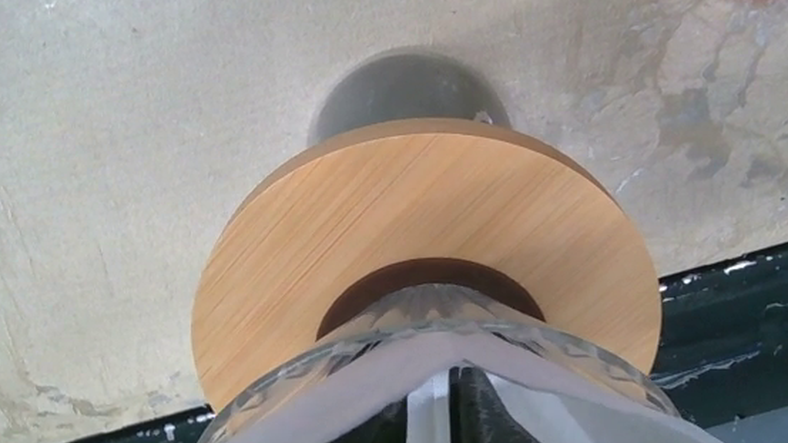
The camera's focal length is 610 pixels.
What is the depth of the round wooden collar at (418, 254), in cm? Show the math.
True span ≈ 10.2 cm
Endpoints: (203, 275), (638, 234)
Span in the image = sqrt((638 - 203)^2 + (275 - 234)^2) = 437 px
Depth = focal length * true span / span in the image = 610 * 10.2 / 437 = 14.2 cm
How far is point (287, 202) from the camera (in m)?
0.133
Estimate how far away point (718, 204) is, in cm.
30.8
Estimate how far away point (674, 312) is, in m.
0.335
